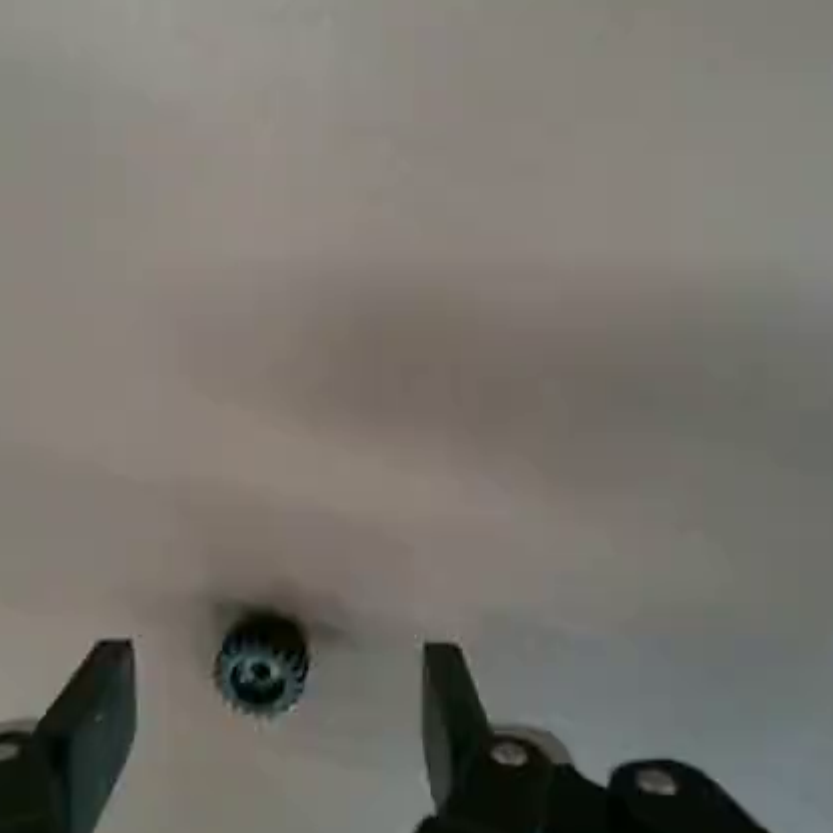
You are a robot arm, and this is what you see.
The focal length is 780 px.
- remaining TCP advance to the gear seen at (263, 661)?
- 0.025 m.
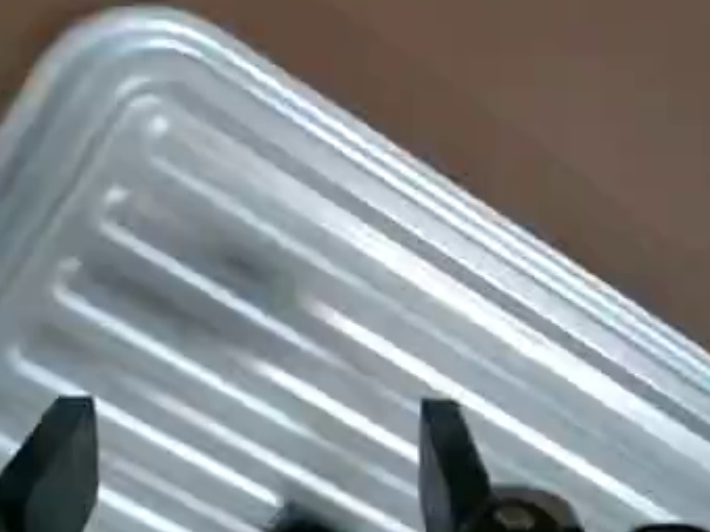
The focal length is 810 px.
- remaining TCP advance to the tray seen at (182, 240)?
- 0.043 m.
